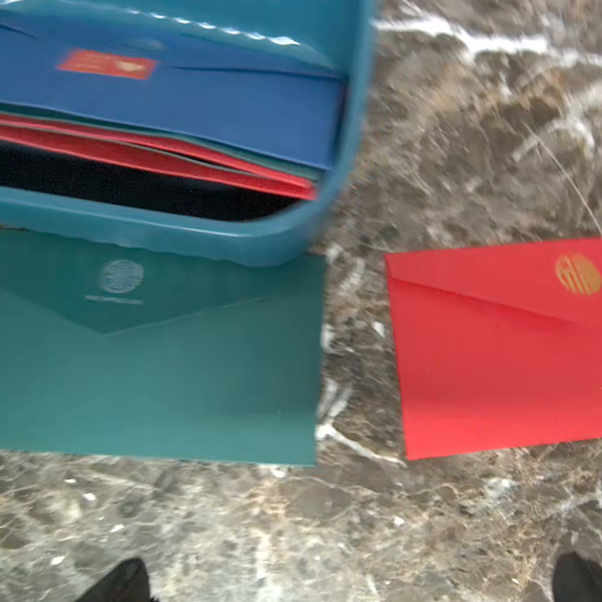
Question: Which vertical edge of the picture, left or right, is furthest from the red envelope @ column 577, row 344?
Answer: left

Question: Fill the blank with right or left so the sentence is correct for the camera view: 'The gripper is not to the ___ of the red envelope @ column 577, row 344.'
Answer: right

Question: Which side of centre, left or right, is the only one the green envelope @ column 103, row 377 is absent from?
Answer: right

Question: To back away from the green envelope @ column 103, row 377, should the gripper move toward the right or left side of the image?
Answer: right

